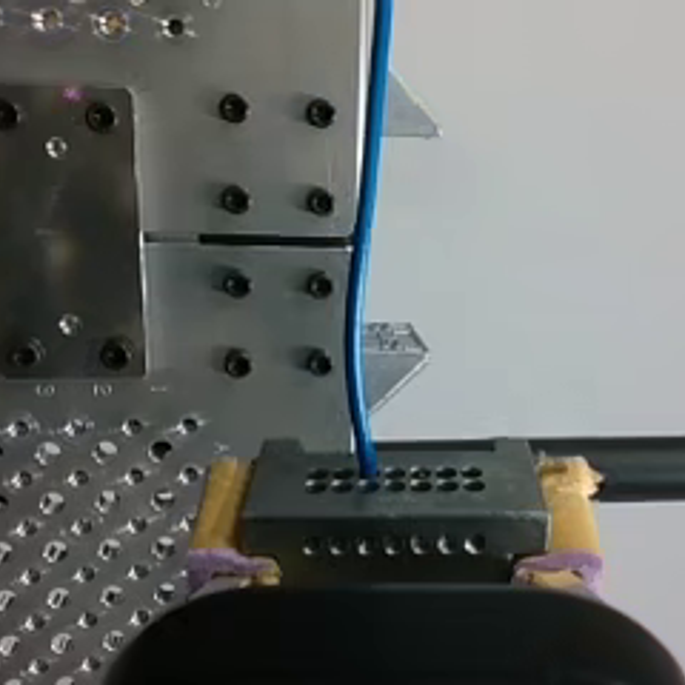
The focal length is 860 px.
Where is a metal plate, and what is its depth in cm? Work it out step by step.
Location: (55, 152)
Edges: (51, 91), (70, 375)
Span in pixels = √((70 - 51)² + (375 - 91)²) = 285 px
Physical span ≈ 9.7 cm
Distance = focal length · physical span / span in pixels = 860 · 9.7 / 285 = 29.3 cm
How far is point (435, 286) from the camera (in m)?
0.36
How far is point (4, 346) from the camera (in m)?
0.31
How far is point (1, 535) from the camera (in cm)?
32.9
